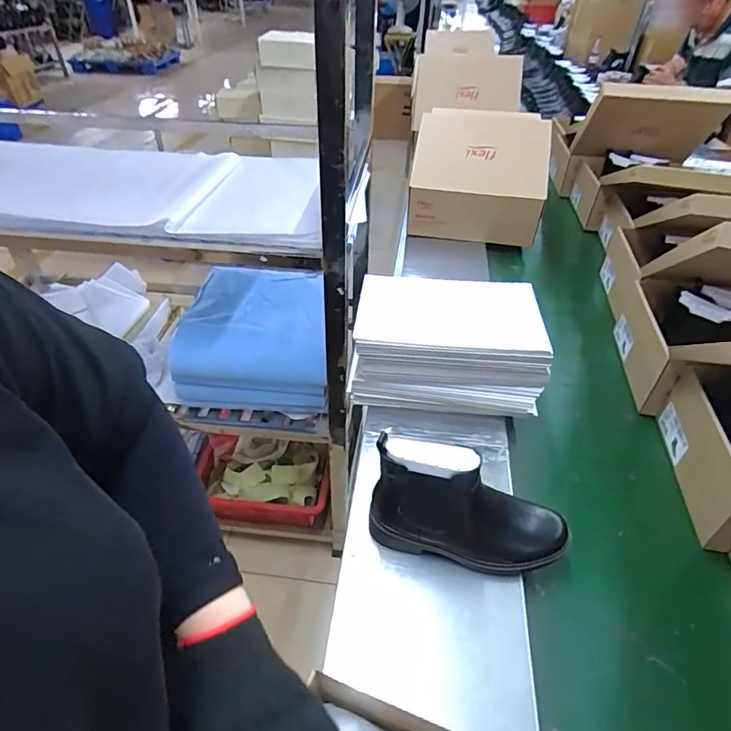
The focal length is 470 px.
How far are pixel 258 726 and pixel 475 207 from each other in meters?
1.158

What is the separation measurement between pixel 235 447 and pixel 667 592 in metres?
1.036

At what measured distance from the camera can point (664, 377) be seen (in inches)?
31.40

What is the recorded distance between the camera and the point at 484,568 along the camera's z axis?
0.599 m

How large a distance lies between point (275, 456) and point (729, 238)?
3.669 ft

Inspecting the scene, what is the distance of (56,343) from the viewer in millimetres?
286

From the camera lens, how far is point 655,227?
3.432 feet

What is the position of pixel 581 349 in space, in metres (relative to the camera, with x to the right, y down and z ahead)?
(0.459, -0.035, 1.006)

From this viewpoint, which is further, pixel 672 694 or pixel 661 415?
pixel 661 415

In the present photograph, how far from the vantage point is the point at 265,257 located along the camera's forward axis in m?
0.797

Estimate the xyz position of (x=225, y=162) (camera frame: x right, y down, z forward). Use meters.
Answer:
(-0.314, -0.455, 1.061)

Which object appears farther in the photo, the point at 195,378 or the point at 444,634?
the point at 195,378

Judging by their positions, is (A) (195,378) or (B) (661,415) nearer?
(B) (661,415)

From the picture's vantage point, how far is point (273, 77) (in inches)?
83.44

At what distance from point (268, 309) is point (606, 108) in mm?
1153

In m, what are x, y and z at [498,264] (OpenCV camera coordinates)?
(0.359, -0.272, 1.283)

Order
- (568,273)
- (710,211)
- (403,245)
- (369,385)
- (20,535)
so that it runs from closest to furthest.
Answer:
(20,535) < (369,385) < (710,211) < (568,273) < (403,245)

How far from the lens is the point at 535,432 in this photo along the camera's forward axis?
31.62 inches

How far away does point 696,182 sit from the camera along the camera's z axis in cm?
109.5

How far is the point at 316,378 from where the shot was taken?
99.8cm

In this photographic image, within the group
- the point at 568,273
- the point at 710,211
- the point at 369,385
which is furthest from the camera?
the point at 568,273

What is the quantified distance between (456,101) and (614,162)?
0.574 meters

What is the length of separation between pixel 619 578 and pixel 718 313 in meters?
0.513
